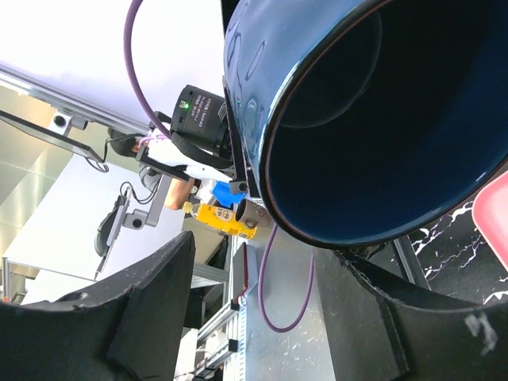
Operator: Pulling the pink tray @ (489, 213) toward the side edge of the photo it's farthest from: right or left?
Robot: left
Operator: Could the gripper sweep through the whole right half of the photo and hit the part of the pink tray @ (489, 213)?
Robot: yes
